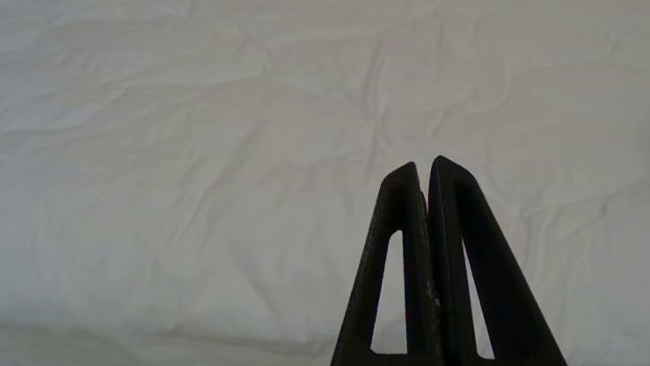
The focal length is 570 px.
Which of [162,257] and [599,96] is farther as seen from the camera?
[599,96]

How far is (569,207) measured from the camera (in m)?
0.508

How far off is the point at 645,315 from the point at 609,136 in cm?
23.8

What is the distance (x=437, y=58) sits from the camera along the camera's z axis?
0.734 m

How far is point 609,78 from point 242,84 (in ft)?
1.498

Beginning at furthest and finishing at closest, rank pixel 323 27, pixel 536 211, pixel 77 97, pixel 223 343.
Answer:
pixel 323 27
pixel 77 97
pixel 536 211
pixel 223 343

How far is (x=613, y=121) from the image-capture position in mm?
624

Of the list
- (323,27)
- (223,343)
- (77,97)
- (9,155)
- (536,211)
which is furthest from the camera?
(323,27)

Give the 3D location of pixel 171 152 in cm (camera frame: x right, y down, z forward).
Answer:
(-14.7, -2.9, 56.4)

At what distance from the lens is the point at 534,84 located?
68.6cm

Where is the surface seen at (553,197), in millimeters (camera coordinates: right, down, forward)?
(214, 13, 519)

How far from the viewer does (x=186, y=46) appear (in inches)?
29.29

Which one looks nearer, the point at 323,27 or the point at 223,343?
the point at 223,343

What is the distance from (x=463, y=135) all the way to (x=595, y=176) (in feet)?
0.455

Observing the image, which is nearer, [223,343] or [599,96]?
[223,343]

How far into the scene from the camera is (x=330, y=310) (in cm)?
43.8

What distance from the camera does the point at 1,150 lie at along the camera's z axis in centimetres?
56.7

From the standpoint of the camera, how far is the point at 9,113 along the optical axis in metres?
0.615

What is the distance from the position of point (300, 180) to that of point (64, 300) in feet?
0.706

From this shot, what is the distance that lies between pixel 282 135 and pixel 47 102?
256mm

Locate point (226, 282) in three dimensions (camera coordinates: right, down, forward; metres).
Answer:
(-0.077, 0.079, 0.457)

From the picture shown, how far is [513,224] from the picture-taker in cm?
48.8

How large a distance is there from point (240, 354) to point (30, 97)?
38.3cm
